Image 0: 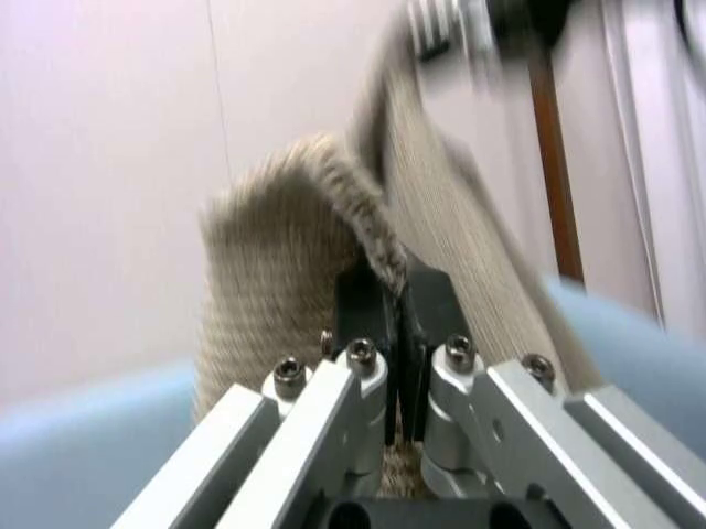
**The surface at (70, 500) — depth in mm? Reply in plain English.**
In camera coordinates, the surface at (70, 500) has a depth of 488 millimeters.

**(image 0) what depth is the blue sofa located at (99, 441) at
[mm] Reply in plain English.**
From the lens, the blue sofa located at (99, 441) is about 510 millimeters away.

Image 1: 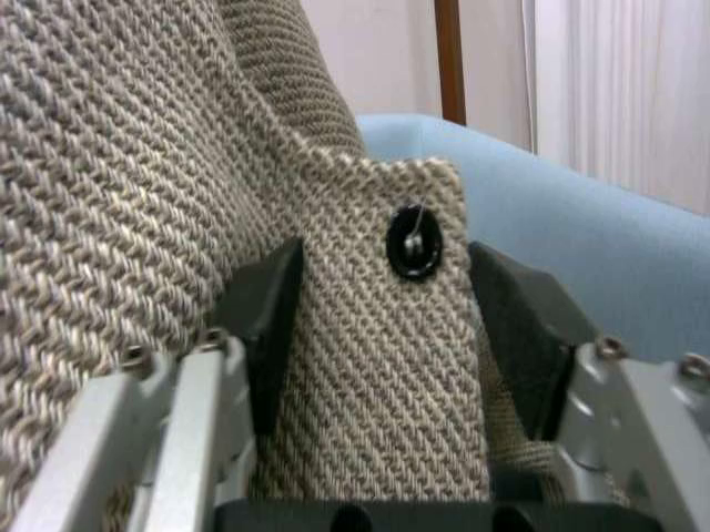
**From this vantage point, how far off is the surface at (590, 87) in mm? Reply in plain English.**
In this image, the depth of the surface at (590, 87) is roughly 883 millimeters.

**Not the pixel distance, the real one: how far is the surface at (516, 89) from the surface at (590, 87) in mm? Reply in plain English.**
The 3D distance between the surface at (516, 89) and the surface at (590, 87) comes to 217 millimeters.

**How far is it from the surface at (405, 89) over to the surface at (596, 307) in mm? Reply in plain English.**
The actual distance between the surface at (405, 89) and the surface at (596, 307) is close to 581 millimeters.

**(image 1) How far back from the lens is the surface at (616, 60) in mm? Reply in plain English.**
Looking through the camera, the surface at (616, 60) is about 828 millimeters away.

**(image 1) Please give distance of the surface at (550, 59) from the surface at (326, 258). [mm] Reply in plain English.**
Going straight from the surface at (550, 59) to the surface at (326, 258) covers 1078 millimeters.

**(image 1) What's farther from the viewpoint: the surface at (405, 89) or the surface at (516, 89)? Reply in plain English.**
In terms of distance to the camera, between the surface at (405, 89) and the surface at (516, 89) the larger belongs to the surface at (516, 89).

